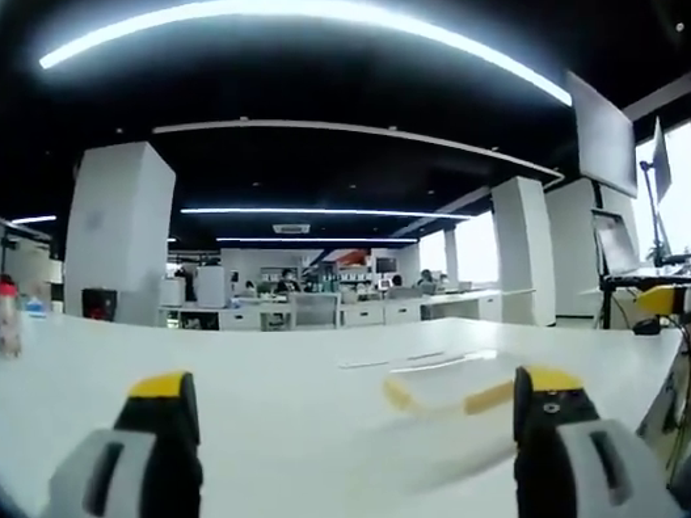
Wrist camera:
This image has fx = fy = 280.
depth order the surface at <281, 269> vs the surface at <384, 474> - farther	surface at <281, 269>
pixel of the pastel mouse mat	Can't see any pastel mouse mat
depth order the surface at <257, 272> vs the surface at <428, 165> - farther	surface at <257, 272>
